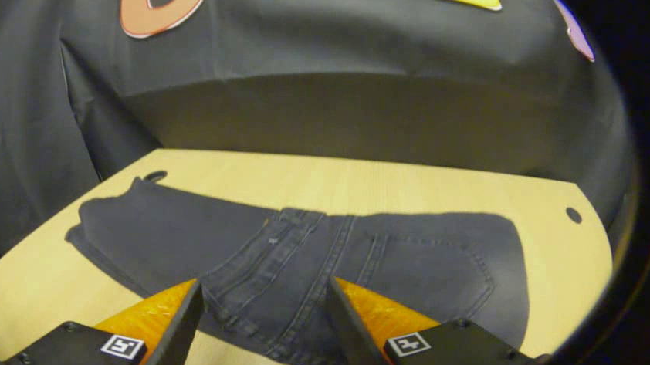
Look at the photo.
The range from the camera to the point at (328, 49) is 373 millimeters.
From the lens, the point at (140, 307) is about 81 millimeters away.
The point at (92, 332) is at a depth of 43 millimeters.
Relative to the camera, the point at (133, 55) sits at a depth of 367 millimeters.
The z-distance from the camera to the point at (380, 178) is 472 millimeters.
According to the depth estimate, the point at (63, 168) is 387 millimeters from the camera.
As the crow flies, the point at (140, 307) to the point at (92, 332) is 39 millimeters.
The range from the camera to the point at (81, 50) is 326 millimeters.
